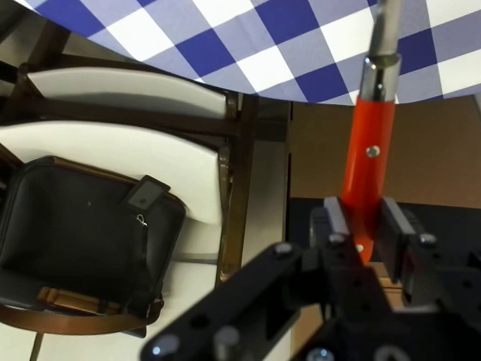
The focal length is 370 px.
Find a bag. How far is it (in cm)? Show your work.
Pixel: (68, 264)
Endpoints: (57, 333), (80, 164)
Apparent span = √((80 - 57)² + (333 - 164)²) = 171 px
Actual span ≈ 34.0 cm
Depth = focal length × actual span / apparent span = 370 × 34.0 / 171 = 73.6 cm
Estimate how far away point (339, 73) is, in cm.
36.8
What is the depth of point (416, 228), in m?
0.137
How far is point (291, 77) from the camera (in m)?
0.374
